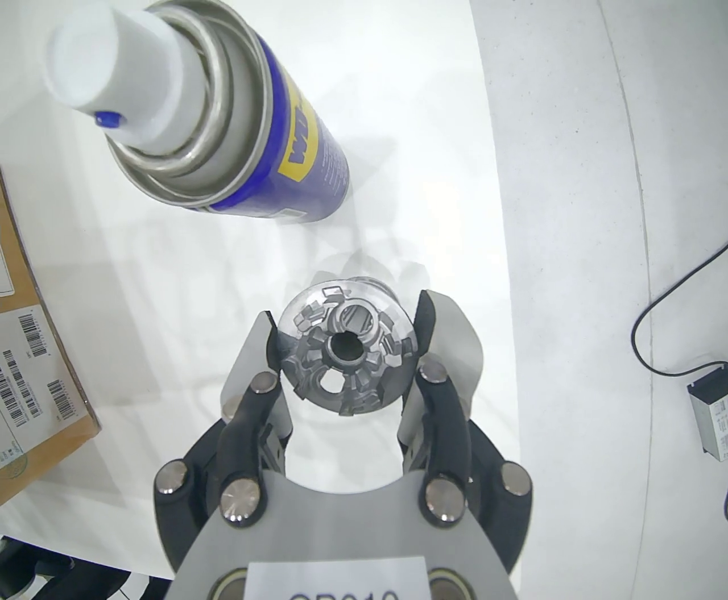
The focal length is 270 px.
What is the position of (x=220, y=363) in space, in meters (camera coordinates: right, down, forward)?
(-0.092, 0.044, 0.189)

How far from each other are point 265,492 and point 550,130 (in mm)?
823

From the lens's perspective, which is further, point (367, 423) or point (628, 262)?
point (628, 262)

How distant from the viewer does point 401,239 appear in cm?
14.8

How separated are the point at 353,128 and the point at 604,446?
1052mm

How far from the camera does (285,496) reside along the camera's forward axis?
0.062 meters

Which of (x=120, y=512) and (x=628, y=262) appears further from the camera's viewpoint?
(x=628, y=262)

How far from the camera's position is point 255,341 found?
0.100m

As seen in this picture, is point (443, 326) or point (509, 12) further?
point (509, 12)

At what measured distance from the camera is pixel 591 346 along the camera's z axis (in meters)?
0.677

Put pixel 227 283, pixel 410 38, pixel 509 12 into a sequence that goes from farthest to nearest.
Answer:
1. pixel 509 12
2. pixel 227 283
3. pixel 410 38

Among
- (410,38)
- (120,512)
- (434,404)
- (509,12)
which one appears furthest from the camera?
(509,12)

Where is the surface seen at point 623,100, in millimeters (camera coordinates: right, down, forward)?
(599, -449, 544)

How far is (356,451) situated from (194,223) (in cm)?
18.2

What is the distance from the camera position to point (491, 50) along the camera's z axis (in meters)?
0.568

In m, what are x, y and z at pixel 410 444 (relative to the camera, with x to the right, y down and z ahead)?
(0.017, 0.044, 0.085)

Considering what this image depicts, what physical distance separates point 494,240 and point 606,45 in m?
0.817

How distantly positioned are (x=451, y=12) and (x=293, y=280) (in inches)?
6.13

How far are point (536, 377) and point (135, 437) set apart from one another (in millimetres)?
845

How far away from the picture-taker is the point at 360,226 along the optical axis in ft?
0.490

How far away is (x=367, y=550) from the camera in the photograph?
55mm

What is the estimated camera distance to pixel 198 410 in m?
0.205

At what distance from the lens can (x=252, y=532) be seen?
57 millimetres
